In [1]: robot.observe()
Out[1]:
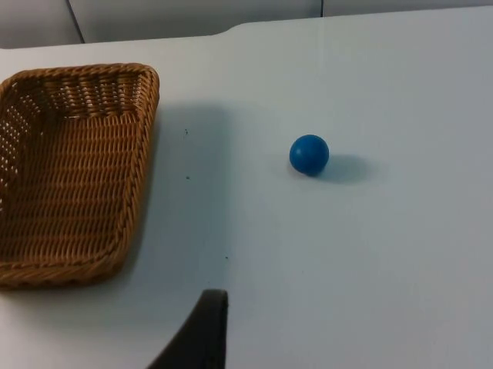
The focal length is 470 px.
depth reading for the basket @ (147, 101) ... 50.8 centimeters
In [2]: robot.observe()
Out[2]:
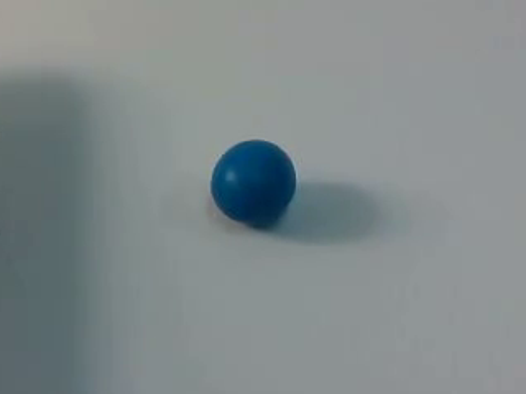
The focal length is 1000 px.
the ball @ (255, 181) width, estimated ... 4.1 centimeters
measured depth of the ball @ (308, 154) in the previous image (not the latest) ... 48.5 centimeters
